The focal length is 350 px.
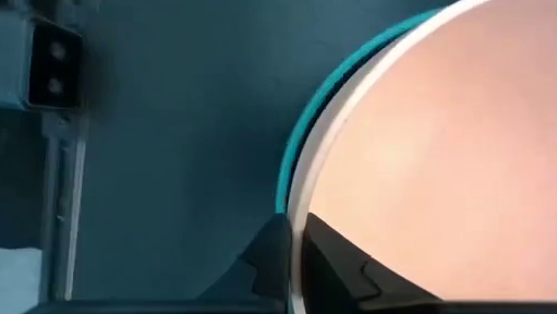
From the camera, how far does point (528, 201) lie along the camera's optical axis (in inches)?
5.77

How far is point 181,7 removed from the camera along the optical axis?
19.7 centimetres

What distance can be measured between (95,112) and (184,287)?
0.385ft

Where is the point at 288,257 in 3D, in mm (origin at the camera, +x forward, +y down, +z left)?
(76, 22, -2)

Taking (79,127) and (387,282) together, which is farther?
(79,127)

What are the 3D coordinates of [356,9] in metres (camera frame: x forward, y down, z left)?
(0.197, -0.081, -0.043)

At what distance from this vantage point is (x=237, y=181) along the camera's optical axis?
205mm

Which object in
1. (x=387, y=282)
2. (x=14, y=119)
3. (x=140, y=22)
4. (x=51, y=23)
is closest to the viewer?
(x=387, y=282)

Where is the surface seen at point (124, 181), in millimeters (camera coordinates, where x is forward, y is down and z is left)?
(204, 15, 92)

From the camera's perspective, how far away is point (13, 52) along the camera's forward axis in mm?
151

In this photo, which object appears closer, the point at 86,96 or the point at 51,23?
the point at 51,23

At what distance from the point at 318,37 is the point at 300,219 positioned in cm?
13.5

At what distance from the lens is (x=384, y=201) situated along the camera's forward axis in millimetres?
135

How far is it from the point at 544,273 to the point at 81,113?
24.2 cm

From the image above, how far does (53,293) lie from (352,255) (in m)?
0.216

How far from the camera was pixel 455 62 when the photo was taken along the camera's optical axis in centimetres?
12.2

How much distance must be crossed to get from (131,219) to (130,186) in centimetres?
2.0

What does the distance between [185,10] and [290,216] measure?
0.492ft

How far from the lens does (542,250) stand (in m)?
0.148

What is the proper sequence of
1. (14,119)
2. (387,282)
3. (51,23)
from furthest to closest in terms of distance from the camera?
(14,119)
(51,23)
(387,282)

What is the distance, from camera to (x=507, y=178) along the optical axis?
14.5 centimetres

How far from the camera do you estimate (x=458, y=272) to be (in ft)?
0.478

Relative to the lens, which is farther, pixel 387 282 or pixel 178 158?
pixel 178 158
